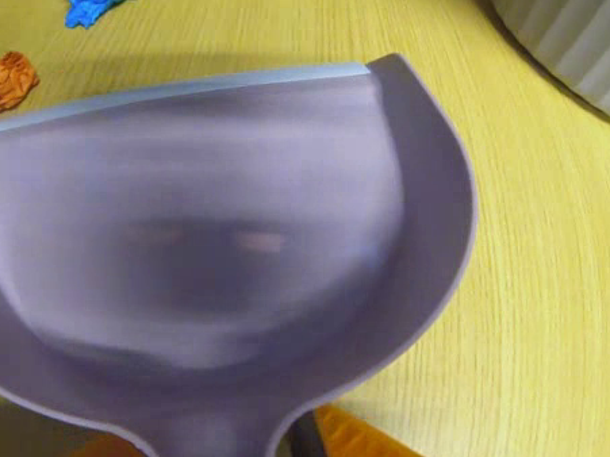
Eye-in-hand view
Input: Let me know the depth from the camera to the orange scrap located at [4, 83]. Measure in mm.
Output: Close to 162 mm.
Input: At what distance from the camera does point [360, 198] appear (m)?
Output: Approximately 0.164 m.
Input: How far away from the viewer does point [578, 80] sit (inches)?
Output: It's 7.9 in away.
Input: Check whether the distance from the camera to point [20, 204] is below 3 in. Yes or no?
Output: no
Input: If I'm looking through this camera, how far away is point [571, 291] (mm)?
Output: Depth: 166 mm.
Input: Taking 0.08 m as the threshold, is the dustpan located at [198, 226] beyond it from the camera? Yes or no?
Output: yes
